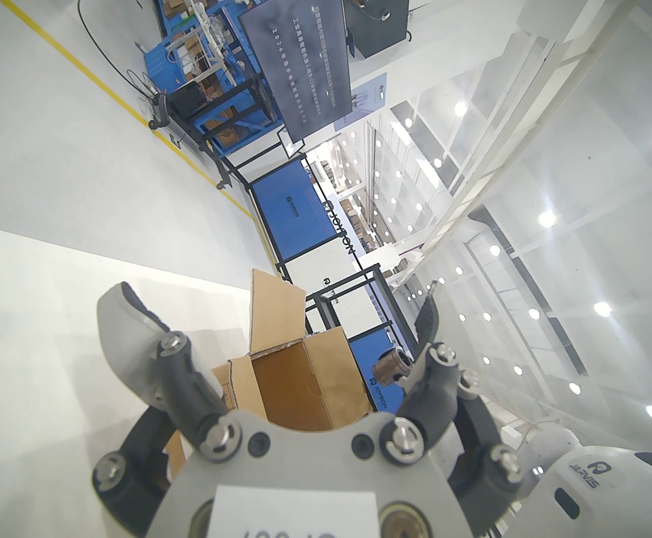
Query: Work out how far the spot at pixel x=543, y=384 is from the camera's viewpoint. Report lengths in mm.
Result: In this image, the depth of the spot at pixel x=543, y=384 is roughly 5420 millimetres.
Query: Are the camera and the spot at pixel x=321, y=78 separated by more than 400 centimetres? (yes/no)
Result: no
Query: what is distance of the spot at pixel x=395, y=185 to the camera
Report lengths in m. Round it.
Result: In camera coordinates, the spot at pixel x=395, y=185 has a depth of 6.61 metres.
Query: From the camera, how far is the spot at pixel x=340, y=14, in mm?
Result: Seen from the camera, the spot at pixel x=340, y=14 lies at a depth of 1811 millimetres.
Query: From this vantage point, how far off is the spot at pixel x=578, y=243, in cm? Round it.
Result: The camera is separated from the spot at pixel x=578, y=243 by 370 centimetres.
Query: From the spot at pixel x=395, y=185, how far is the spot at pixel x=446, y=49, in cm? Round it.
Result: Going straight from the spot at pixel x=395, y=185 to the spot at pixel x=446, y=49 covers 367 centimetres.
